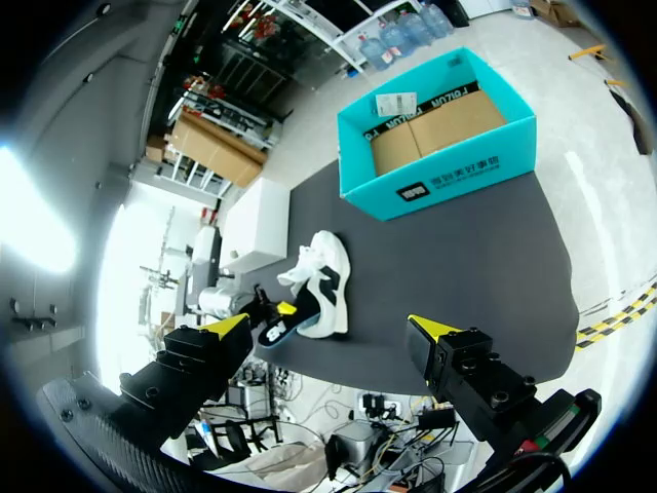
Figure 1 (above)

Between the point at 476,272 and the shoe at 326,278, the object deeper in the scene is the shoe at 326,278.
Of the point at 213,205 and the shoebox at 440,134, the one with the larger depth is the point at 213,205.
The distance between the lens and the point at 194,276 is 2.08 m.
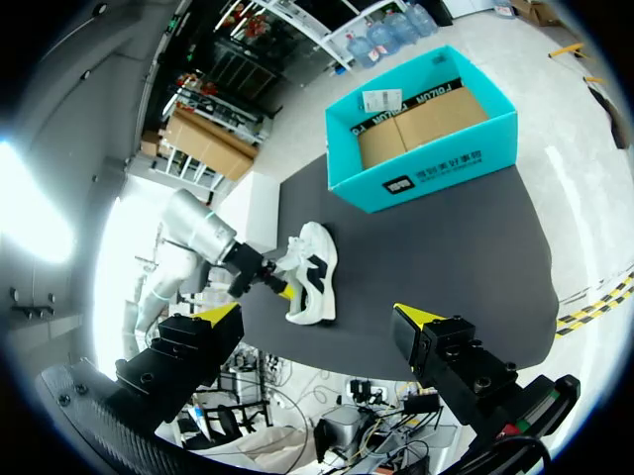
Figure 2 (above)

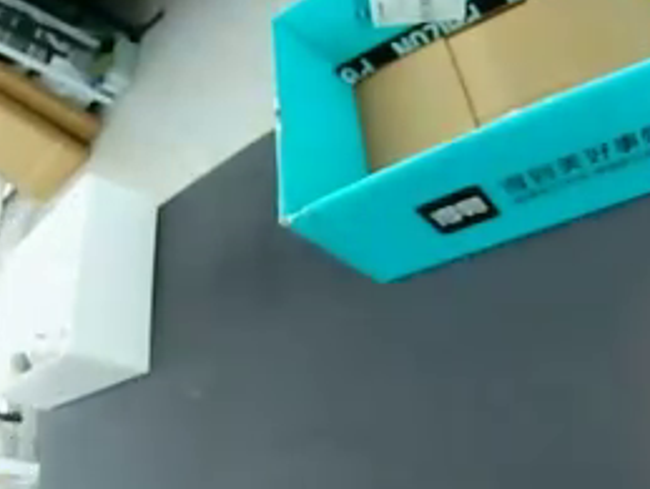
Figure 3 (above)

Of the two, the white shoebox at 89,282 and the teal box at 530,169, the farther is the white shoebox.
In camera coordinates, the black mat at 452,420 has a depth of 0.44 m.
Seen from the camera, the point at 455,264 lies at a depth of 0.50 m.
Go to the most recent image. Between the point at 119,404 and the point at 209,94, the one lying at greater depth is the point at 209,94.
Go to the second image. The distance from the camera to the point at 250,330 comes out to 0.80 m.
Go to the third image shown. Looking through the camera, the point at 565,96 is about 0.31 m away.
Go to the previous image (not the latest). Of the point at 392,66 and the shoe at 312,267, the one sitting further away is the point at 392,66.
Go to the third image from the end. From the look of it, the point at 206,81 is 2.38 m from the camera.
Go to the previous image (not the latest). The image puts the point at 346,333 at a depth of 0.48 m.
